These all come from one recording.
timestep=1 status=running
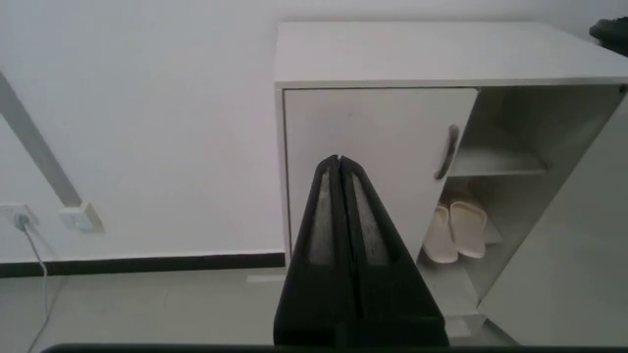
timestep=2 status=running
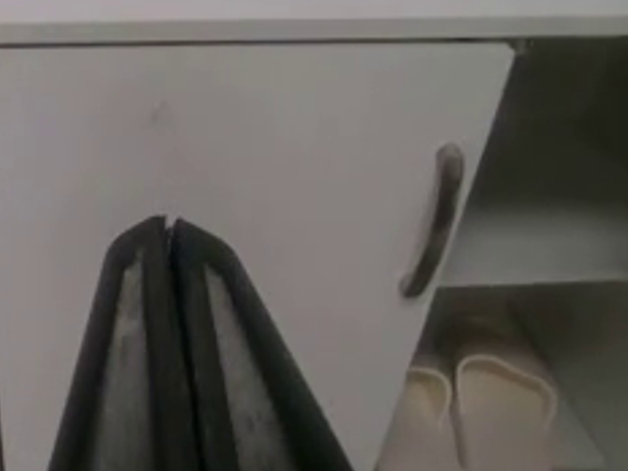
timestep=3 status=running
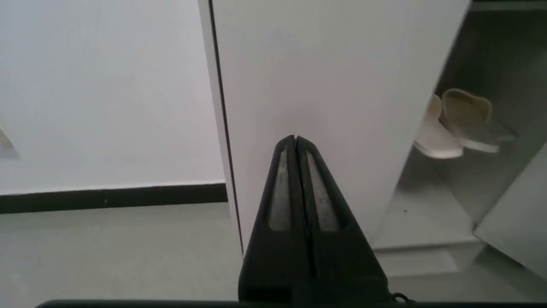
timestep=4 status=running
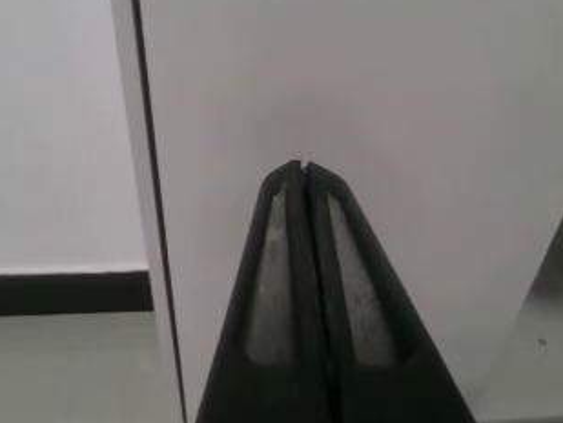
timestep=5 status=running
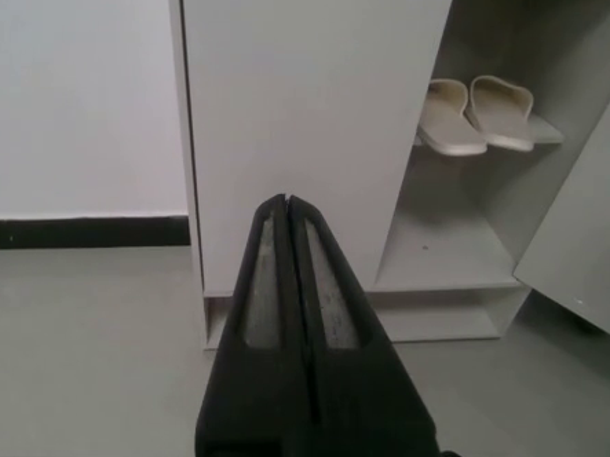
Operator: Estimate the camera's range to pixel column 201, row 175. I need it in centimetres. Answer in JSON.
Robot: {"result_cm": 46.6}
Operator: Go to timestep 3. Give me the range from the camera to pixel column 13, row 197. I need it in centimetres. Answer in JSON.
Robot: {"result_cm": 69.2}
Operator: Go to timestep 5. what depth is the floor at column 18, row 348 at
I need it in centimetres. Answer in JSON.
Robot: {"result_cm": 64.9}
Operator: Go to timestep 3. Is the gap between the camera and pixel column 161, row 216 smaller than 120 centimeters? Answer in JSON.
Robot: {"result": true}
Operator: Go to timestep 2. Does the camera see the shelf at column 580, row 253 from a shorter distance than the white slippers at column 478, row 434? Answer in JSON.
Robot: {"result": true}
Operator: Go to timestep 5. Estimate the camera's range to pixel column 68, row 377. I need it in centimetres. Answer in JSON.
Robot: {"result_cm": 62.5}
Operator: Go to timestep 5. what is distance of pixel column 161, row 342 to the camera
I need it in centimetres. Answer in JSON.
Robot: {"result_cm": 68.6}
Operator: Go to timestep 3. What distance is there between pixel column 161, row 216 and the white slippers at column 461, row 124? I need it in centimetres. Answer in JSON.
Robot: {"result_cm": 67.0}
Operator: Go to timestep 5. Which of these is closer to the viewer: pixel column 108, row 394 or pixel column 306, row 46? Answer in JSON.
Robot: {"result": "pixel column 306, row 46"}
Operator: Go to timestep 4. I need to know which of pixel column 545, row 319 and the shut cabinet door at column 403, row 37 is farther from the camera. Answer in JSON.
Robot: {"result": "pixel column 545, row 319"}
